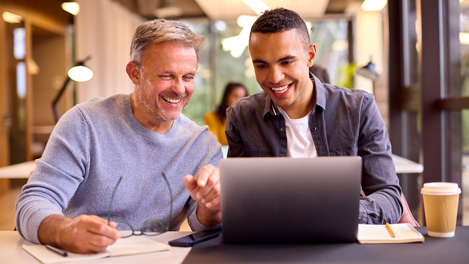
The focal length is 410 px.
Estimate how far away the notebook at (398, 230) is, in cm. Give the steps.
Edges: (357, 236), (422, 235)
Physical span across the view ≈ 18.5 cm
Apparent span = √((422 - 357)² + (236 - 235)²) = 65 px
Distance = focal length × physical span / apparent span = 410 × 18.5 / 65 = 116.7 cm
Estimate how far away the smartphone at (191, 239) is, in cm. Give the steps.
Edges: (172, 246), (217, 232)
Physical span across the view ≈ 13.5 cm
Apparent span = √((217 - 172)² + (246 - 232)²) = 47 px
Distance = focal length × physical span / apparent span = 410 × 13.5 / 47 = 117.8 cm
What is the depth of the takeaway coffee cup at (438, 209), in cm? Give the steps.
Edges: (440, 182), (440, 237)
Physical span across the view ≈ 15.5 cm
Apparent span = 237 - 182 = 55 px
Distance = focal length × physical span / apparent span = 410 × 15.5 / 55 = 115.5 cm
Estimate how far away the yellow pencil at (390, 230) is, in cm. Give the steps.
Edges: (386, 223), (394, 237)
Physical span across the view ≈ 4.8 cm
Apparent span = √((394 - 386)² + (237 - 223)²) = 16 px
Distance = focal length × physical span / apparent span = 410 × 4.8 / 16 = 123.0 cm
